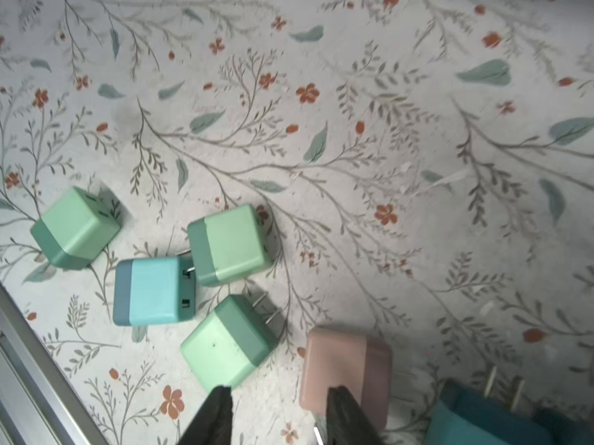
Q1. Left or right: which way must the jaws travel to line up with the plugs? Use a full sentence.
A1. To grasp the plugs, the jaws have to slide left.

Q2. Looking at this photo, what's the depth of the plugs? A rough figure will do. Use a full sentence.
A2. The range from the camera to the plugs is 17 cm.

